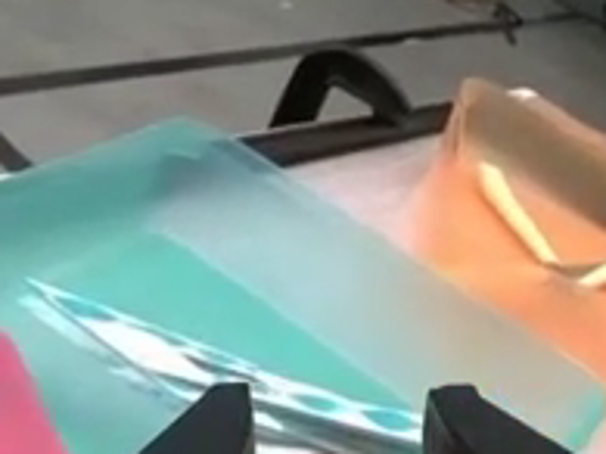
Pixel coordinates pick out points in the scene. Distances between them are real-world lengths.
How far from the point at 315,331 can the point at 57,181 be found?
0.518ft

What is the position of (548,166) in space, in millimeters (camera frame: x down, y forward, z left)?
(-47, 799, -190)

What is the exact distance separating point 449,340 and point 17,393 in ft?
0.79

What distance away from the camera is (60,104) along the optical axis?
239.7cm

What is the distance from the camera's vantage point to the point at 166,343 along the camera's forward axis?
0.47m

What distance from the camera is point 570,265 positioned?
703mm

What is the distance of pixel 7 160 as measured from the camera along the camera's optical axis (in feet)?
6.97

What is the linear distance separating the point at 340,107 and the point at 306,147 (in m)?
0.32

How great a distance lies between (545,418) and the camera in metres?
0.48

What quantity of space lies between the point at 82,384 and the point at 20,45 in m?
2.36

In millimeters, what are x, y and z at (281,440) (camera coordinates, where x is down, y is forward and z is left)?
(95, 447, 10)

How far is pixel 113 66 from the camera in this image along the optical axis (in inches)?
105.64

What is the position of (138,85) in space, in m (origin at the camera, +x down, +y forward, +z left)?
(-0.372, 2.649, 0.438)

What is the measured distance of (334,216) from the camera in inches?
20.38

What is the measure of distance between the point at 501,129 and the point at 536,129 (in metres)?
0.03

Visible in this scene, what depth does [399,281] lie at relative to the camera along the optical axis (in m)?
0.51

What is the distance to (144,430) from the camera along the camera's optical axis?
1.240 ft

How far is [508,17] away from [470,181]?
12.403ft
